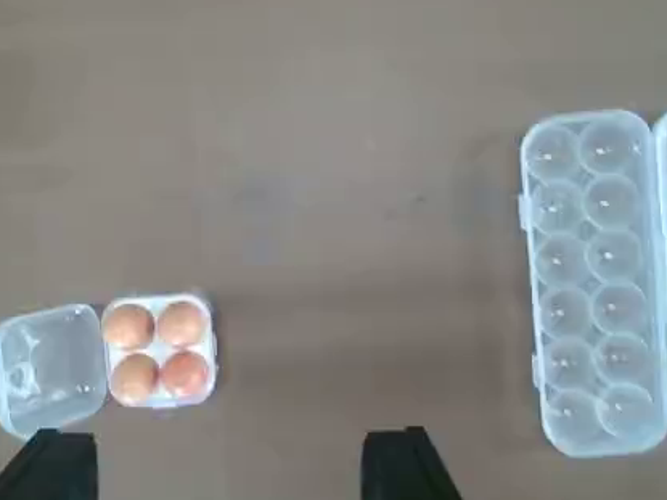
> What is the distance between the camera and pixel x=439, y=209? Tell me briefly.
0.595 m, roughly.
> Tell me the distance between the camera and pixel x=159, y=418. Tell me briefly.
0.601 m from the camera.
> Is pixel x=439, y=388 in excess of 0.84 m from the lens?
No
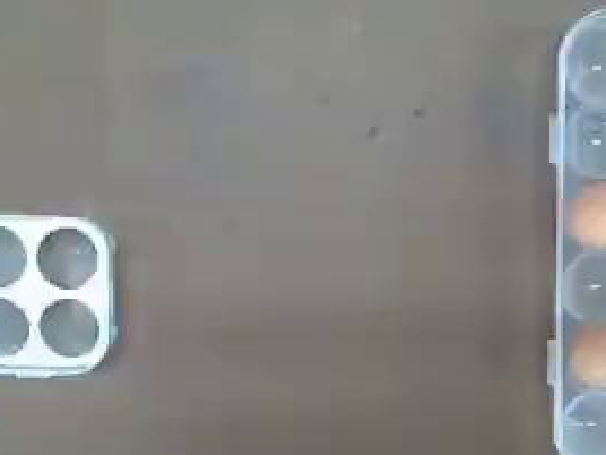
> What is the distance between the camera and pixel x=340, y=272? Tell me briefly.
0.596 m, roughly.
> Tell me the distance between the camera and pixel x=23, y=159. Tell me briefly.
0.593 m from the camera.
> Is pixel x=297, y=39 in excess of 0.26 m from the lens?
Yes
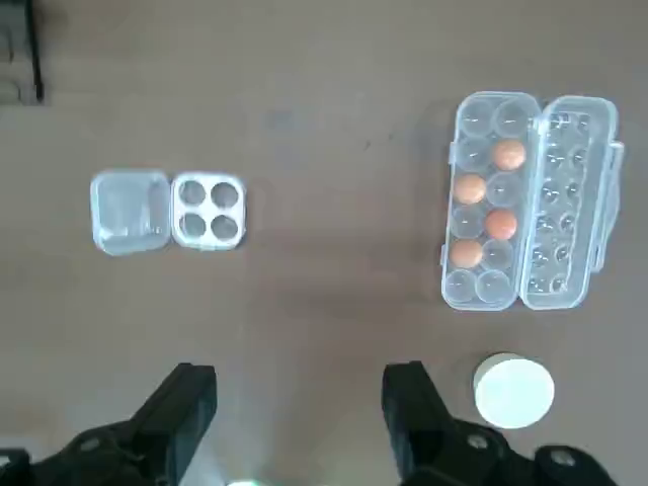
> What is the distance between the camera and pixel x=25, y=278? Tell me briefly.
0.616 m, roughly.
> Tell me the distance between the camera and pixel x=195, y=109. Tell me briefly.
0.560 m from the camera.
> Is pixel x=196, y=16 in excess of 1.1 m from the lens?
No
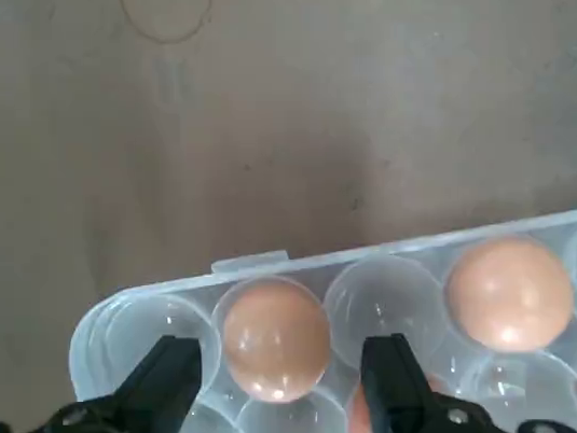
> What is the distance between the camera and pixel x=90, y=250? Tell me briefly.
0.207 m, roughly.
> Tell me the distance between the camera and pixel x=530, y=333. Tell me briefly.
0.138 m from the camera.
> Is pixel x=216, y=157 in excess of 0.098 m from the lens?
Yes
